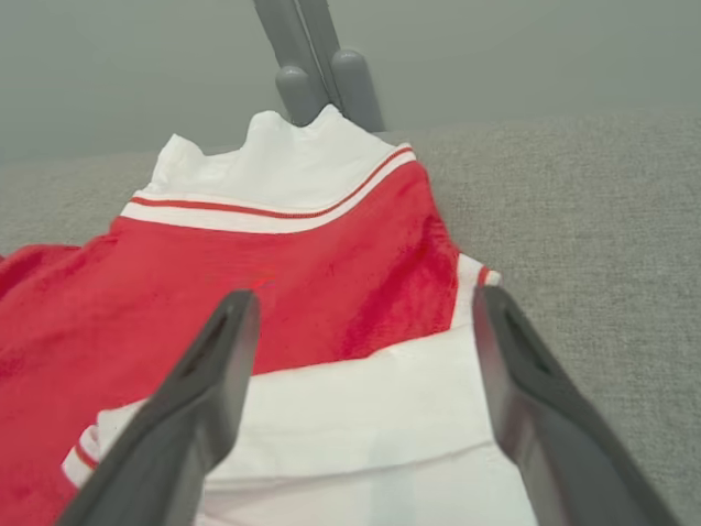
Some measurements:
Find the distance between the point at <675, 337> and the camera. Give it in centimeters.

Around 18.4 cm.

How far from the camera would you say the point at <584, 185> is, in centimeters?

Somewhere near 24.2 cm.

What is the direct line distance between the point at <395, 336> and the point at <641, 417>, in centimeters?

About 8.4 cm apart.

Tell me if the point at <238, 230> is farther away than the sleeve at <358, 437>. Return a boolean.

true

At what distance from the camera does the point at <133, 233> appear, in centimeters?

I'd say 26.8 cm.

